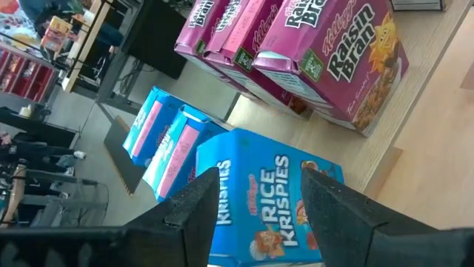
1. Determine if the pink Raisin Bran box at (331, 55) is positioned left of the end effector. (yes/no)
No
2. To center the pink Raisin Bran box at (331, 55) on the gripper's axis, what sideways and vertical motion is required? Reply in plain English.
In the tool frame, pointing the fingers straight at the pink Raisin Bran box at (331, 55) calls for a shift of 4.4cm right and 5.1cm up.
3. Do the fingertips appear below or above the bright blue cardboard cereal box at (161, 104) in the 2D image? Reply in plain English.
The fingertips appear below the bright blue cardboard cereal box at (161, 104) in the 2D image.
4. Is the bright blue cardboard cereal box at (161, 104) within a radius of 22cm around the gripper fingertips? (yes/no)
Yes
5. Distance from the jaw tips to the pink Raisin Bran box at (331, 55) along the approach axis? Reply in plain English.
The fingertips would draw even with the pink Raisin Bran box at (331, 55) after a forward move of 5.2cm.
